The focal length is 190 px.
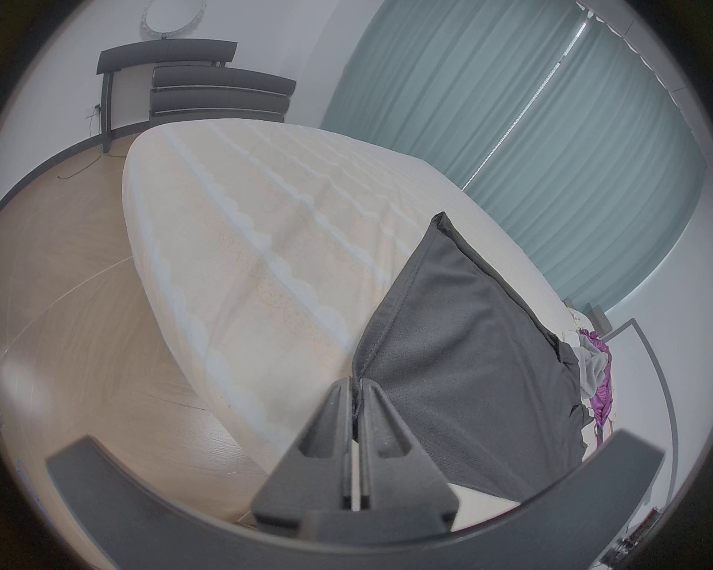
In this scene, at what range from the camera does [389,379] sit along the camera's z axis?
0.12 meters

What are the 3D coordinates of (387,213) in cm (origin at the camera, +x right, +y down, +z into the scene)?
(4.7, -10.6, 27.6)

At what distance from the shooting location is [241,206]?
155 mm

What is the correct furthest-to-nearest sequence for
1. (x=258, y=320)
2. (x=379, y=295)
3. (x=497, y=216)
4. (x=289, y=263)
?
(x=497, y=216), (x=379, y=295), (x=289, y=263), (x=258, y=320)

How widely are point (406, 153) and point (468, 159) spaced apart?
1.736 feet

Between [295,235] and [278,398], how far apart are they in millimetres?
130

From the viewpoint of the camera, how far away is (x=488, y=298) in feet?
0.82

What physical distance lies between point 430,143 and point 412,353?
5.816 ft

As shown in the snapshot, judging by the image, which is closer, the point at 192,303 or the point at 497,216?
the point at 192,303

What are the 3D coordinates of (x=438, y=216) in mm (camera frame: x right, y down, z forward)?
(148, -124, 323)

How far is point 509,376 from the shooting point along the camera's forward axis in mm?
176

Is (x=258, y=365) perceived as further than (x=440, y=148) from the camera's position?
No

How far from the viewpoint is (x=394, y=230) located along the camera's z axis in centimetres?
25.1

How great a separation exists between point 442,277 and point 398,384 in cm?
15.0

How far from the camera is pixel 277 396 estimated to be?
93 millimetres

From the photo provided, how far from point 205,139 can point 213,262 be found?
25.1 cm

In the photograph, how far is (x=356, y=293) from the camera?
15.9 cm

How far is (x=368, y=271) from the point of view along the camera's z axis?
181 mm

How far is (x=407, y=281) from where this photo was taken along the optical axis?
185 millimetres

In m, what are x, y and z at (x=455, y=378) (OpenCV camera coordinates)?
(0.085, 0.080, 0.144)

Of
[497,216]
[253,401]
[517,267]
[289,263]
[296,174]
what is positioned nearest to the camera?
[253,401]

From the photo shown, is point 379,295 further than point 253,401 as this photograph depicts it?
Yes

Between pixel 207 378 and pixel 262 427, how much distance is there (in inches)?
1.71
